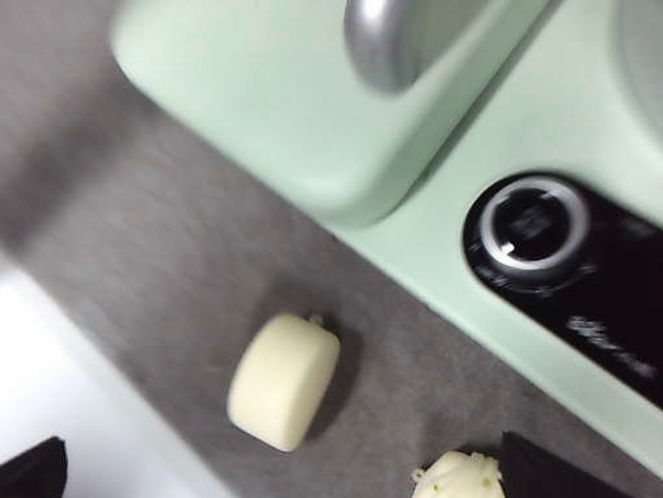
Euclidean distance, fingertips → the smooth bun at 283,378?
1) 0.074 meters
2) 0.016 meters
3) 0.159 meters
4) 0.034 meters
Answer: 3)
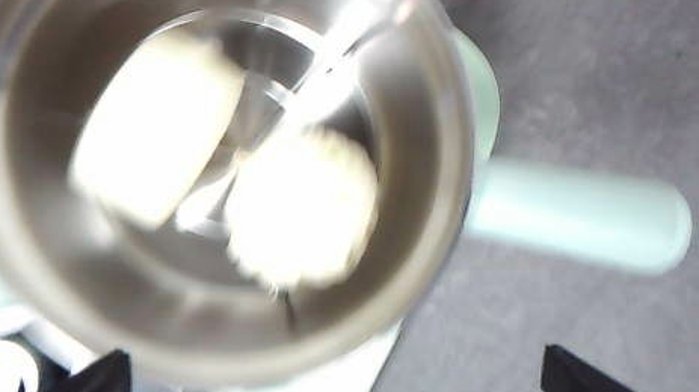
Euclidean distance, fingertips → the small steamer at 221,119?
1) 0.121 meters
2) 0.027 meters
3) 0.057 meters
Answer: 1)
